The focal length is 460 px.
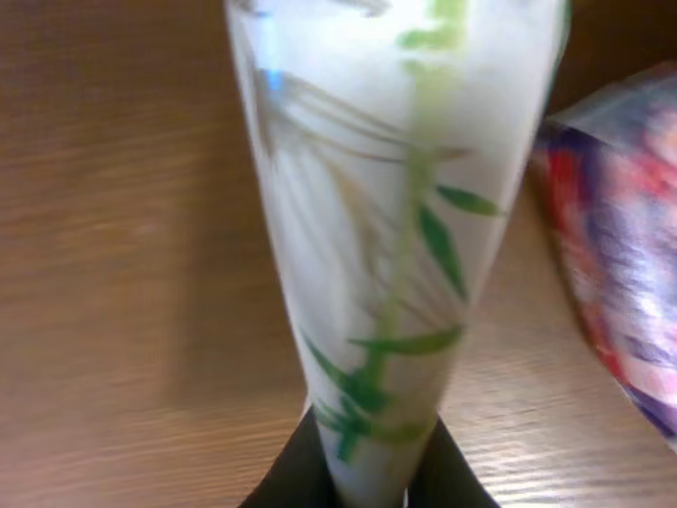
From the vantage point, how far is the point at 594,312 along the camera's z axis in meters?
0.174

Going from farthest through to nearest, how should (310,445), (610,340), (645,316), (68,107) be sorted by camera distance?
(68,107) → (610,340) → (645,316) → (310,445)

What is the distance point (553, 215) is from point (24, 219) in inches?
8.62

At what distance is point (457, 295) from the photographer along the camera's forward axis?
0.193 metres

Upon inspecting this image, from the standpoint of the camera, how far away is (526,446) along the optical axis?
0.660 feet

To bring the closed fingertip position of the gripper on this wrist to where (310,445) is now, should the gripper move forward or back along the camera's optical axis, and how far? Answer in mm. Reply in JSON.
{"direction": "back", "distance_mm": 23}

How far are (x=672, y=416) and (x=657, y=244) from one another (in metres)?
0.064

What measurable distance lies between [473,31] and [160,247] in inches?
6.16

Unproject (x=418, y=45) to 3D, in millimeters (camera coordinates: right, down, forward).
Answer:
(32, -83, 181)

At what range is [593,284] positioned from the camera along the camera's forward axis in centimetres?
16.6

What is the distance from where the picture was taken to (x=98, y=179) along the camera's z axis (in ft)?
0.636

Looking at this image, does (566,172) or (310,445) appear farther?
(566,172)

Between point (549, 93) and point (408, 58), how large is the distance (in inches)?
2.36

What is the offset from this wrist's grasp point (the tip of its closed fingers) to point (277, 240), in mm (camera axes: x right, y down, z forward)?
(-31, -40, 100)

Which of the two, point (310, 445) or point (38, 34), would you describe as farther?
point (38, 34)

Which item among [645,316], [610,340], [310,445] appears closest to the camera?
[310,445]

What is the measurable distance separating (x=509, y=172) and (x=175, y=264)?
0.145m

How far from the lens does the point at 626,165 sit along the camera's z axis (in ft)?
0.462

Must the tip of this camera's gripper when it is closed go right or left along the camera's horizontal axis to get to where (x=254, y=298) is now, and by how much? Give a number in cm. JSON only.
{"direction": "left", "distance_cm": 4.1}

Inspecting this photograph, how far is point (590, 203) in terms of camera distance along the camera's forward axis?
15.1 cm

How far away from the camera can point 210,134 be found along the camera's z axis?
190 mm

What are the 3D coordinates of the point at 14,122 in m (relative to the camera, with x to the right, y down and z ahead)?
(-0.131, -0.053, 0.192)

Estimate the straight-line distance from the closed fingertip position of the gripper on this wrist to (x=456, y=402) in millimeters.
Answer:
120

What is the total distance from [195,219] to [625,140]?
162 millimetres

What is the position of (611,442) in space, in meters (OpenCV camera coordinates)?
(0.124, 0.086, 0.199)

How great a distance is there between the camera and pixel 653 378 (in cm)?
15.4

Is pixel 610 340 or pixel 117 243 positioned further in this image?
pixel 117 243
